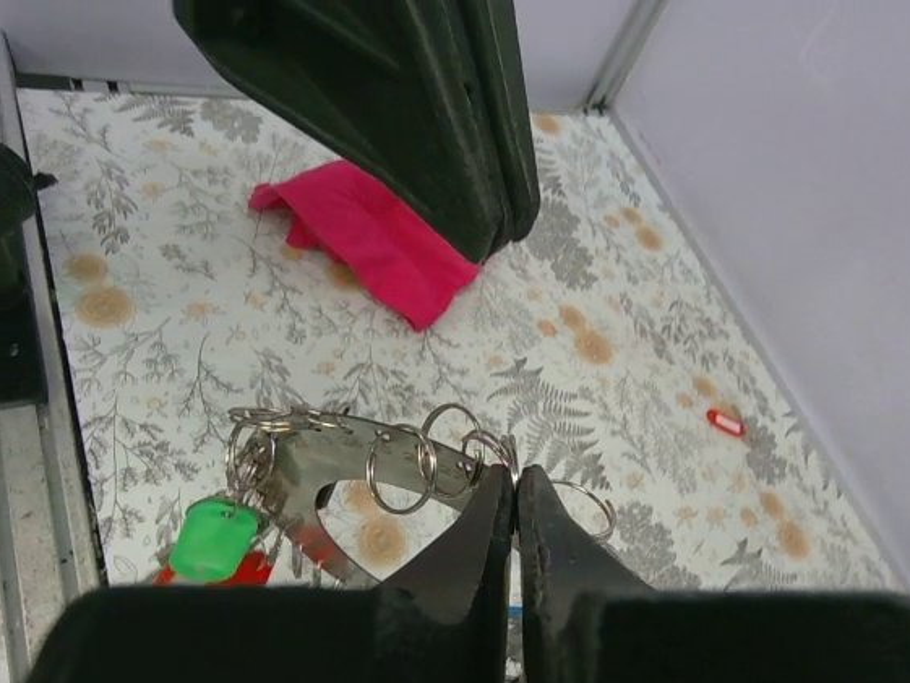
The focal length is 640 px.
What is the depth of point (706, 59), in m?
0.807
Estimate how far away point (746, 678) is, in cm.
3.1
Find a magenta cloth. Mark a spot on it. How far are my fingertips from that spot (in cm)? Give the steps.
Where the fingertips would meet: pixel (518, 476), depth ≈ 14.9 cm
Magenta cloth: pixel (347, 214), depth ≈ 57.1 cm
Forward = object depth - fingertip depth = 57.1 - 14.9 = 42.2 cm
Right of the fingertips ≈ -15.6 cm
Down from the fingertips ≈ -18.2 cm
Distance = sqrt(forward^2 + right^2 + down^2) = sqrt(42.2^2 + (-15.6)^2 + (-18.2)^2) = 48.5 cm
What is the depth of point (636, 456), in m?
0.636
